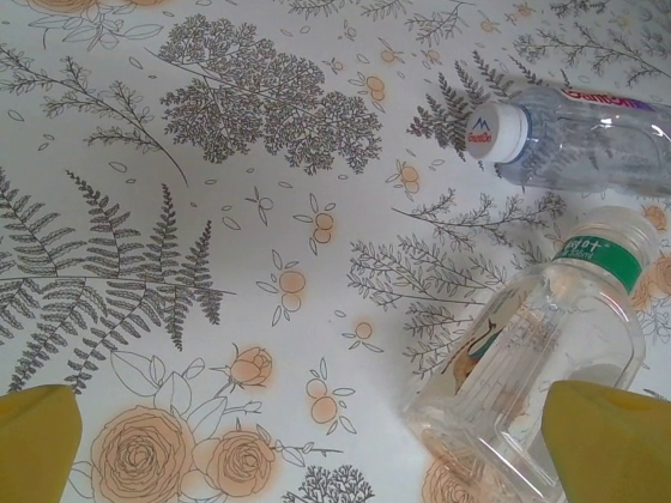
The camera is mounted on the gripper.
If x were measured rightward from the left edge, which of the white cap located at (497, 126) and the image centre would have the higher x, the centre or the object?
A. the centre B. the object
B. the object
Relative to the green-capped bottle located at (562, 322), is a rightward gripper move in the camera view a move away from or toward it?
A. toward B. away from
A. toward
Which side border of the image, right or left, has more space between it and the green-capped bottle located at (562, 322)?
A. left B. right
A. left
